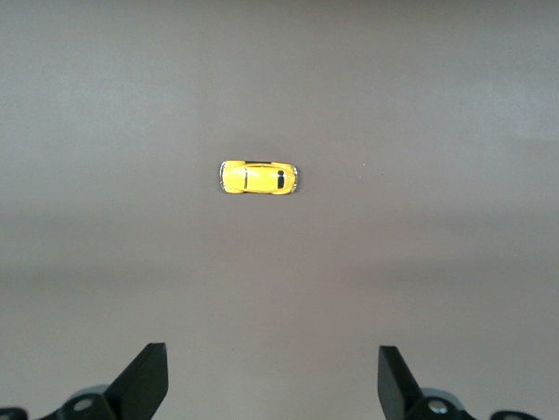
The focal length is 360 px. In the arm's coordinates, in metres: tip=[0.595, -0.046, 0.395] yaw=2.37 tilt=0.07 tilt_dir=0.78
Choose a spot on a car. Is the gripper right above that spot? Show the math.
Car: pixel (242, 177)
Spot straight below the gripper: (290, 213)
Error right in the image: about -0.065 m
Error up in the image: about 0.060 m
Image right, in the arm's axes = (cos(yaw), sin(yaw)) = (cos(2.37), sin(2.37)) = (-0.717, 0.697)
Image up, in the arm's axes = (-sin(yaw), cos(yaw)) = (-0.697, -0.717)
Move = error right * image right + error up * image up = -0.065 * (-0.717, 0.697) + 0.060 * (-0.697, -0.717) = (0.005, -0.088) m
New position = tip + move = (0.595, -0.046) + (0.005, -0.088) = (0.600, -0.134) m
Length of the move = sqrt(0.005^2 + (-0.088)^2) = 0.088 m
Lined up (within 0.02 m)? 0.088 >= 0.02, so no
